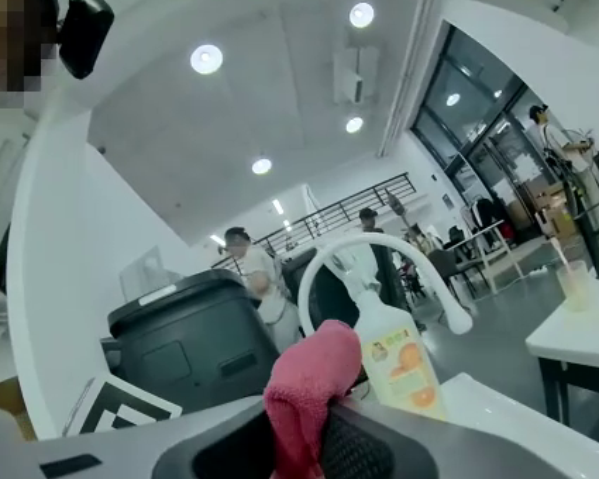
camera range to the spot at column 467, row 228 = 461.7 cm
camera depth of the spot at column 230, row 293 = 71.6 cm
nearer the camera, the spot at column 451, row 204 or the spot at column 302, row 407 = the spot at column 302, row 407
